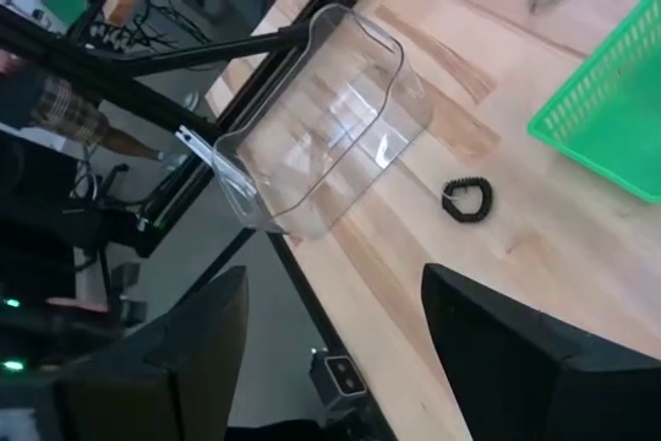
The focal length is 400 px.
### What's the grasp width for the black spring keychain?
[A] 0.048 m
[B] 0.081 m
A

